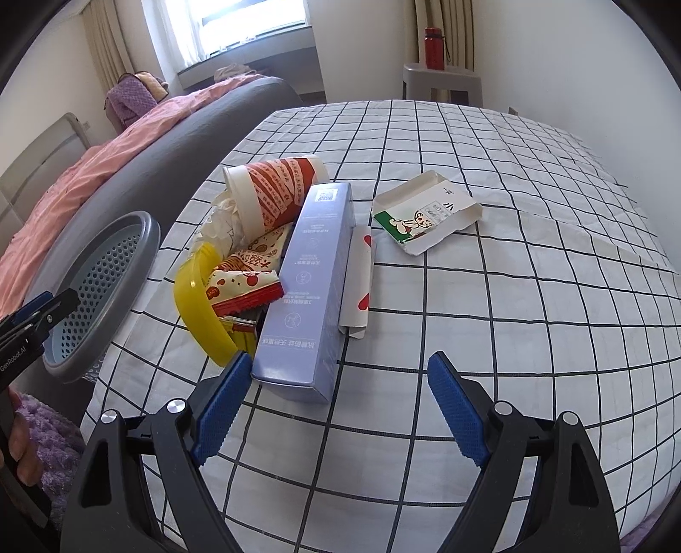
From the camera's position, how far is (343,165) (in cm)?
28.7

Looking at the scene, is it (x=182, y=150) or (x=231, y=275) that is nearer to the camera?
(x=231, y=275)

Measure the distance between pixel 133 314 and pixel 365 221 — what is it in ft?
0.784

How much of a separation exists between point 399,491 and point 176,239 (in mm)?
300

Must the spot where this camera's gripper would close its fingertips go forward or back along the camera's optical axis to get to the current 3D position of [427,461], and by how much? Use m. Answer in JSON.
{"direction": "back", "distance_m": 0.019}

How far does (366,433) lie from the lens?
12.6 centimetres

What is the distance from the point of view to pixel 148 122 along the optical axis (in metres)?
0.512

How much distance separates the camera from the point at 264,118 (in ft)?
2.591

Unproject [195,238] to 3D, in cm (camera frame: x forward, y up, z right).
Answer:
(18.5, 3.8, -11.7)

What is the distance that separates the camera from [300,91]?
6.266 ft

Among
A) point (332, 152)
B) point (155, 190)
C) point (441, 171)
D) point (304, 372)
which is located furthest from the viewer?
point (155, 190)

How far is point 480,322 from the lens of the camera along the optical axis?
15.3cm

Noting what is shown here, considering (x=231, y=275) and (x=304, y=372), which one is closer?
(x=304, y=372)

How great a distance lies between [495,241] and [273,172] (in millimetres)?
189

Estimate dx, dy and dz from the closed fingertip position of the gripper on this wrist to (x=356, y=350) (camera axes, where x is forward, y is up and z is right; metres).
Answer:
(0.027, -0.003, 0.009)

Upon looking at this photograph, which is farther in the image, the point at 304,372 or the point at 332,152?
the point at 332,152

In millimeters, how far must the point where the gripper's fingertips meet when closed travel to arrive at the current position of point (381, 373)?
32

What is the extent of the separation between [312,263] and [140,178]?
0.546 m

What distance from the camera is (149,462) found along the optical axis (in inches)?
4.50

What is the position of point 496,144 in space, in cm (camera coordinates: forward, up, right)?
(29.6, 20.8, 23.1)

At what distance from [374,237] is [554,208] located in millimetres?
210

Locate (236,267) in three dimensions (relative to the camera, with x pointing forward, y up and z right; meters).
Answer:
(0.160, 0.012, -0.068)

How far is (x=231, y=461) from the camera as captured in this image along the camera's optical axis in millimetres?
119

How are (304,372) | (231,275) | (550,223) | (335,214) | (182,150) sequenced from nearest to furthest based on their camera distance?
(304,372)
(231,275)
(335,214)
(550,223)
(182,150)

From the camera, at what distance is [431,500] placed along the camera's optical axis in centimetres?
9.6

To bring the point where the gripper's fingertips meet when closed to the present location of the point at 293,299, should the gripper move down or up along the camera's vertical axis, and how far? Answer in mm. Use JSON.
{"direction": "up", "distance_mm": 29}

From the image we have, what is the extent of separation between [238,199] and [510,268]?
8.32 inches
